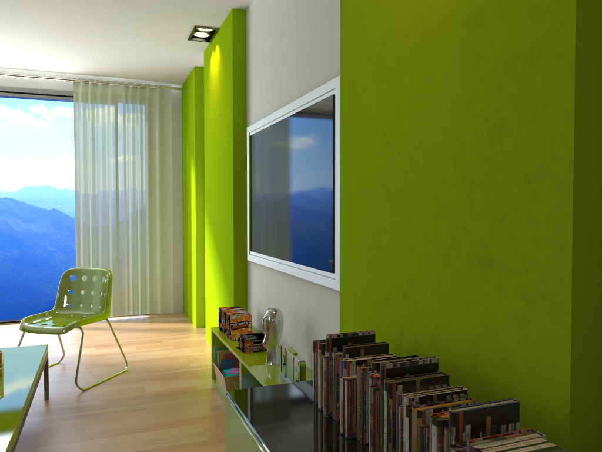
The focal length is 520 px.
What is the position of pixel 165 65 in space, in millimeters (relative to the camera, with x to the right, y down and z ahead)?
(-1345, -1595, 5173)

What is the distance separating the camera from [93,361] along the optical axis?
4.13 m

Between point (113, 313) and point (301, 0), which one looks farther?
point (113, 313)

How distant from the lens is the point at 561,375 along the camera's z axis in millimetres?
1092

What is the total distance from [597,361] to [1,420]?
7.07ft

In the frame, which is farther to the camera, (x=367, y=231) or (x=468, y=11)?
(x=367, y=231)

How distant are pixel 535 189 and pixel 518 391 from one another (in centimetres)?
47

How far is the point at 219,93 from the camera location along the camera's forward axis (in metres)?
4.15

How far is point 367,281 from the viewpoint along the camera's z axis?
6.18 feet

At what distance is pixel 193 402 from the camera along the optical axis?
3.24m

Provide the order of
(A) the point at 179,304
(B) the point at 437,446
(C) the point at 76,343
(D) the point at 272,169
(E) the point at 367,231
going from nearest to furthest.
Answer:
(B) the point at 437,446, (E) the point at 367,231, (D) the point at 272,169, (C) the point at 76,343, (A) the point at 179,304

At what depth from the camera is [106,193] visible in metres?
5.69

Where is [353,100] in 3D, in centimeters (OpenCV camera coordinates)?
(20, -47, 197)

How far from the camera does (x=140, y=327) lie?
5325 mm

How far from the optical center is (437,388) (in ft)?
4.14

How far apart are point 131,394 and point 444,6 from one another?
299 centimetres

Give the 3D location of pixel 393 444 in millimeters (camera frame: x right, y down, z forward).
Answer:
(218, 513, 1227)

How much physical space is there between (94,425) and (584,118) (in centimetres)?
285

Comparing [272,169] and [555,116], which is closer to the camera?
[555,116]

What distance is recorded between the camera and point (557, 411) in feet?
3.61

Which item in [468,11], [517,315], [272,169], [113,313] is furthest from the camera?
[113,313]

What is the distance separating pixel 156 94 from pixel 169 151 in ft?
2.11

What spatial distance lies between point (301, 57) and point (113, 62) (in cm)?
303
